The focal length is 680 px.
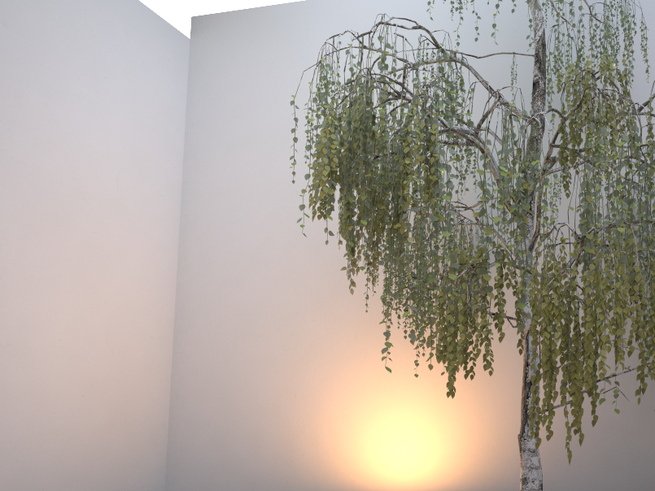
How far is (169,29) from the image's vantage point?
491 cm

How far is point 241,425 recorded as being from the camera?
433cm

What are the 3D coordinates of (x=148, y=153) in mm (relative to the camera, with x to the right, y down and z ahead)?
(-1039, -536, 4632)

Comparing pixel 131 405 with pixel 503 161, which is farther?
pixel 131 405

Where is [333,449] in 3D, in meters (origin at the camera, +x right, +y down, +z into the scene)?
(0.04, 1.19, 4.03)

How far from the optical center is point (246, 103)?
15.7ft

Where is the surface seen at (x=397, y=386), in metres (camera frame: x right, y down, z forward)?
(0.39, 0.81, 3.93)

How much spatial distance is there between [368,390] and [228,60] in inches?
93.8

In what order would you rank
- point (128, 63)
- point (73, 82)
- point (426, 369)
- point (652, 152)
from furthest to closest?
1. point (128, 63)
2. point (73, 82)
3. point (426, 369)
4. point (652, 152)

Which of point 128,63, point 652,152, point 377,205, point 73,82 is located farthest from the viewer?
point 128,63

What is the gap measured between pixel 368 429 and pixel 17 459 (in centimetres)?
166

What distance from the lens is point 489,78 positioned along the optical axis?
4.08 meters

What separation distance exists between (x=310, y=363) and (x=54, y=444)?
1.31 m

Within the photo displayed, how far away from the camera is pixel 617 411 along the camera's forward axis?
9.97ft

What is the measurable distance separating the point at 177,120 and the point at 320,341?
176 cm

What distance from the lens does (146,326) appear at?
447 centimetres

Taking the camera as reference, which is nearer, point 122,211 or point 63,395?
point 63,395

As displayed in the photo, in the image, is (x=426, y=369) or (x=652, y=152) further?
(x=426, y=369)

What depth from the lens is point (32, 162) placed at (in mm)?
3903

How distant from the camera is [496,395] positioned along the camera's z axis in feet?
12.0

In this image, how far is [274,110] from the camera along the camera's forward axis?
4687 millimetres

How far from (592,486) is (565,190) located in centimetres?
176

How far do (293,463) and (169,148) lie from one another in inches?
84.2
